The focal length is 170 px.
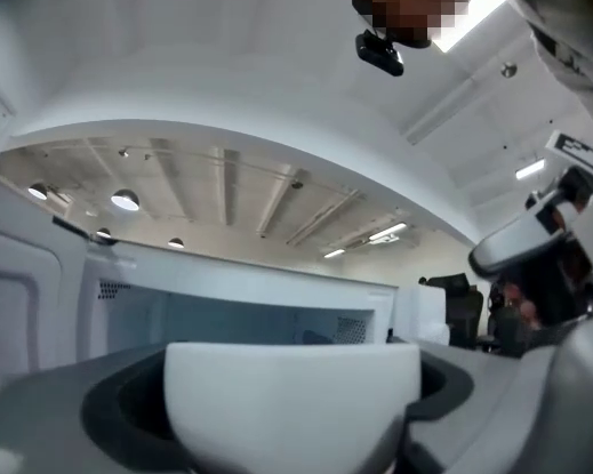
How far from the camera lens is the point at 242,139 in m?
1.358

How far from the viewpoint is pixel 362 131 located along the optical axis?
6.543 ft

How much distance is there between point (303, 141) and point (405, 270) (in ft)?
17.444

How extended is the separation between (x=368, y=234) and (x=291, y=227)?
270.6 cm

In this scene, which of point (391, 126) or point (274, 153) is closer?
point (274, 153)

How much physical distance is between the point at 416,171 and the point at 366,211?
2511mm

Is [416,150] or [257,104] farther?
[416,150]

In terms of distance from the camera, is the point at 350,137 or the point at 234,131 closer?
the point at 234,131

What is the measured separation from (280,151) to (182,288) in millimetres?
1576

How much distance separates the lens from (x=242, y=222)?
6340mm

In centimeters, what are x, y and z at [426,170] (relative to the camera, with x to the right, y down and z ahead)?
(215.4, -114.0, 245.2)

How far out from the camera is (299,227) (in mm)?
6354

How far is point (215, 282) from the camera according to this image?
0.466ft

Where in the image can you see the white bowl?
(293,417)

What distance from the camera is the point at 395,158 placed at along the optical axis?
212.1cm

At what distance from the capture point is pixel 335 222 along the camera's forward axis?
5473 millimetres

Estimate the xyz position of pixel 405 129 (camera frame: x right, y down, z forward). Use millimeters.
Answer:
(1824, -1839, 2454)

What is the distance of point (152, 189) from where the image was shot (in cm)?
413.4
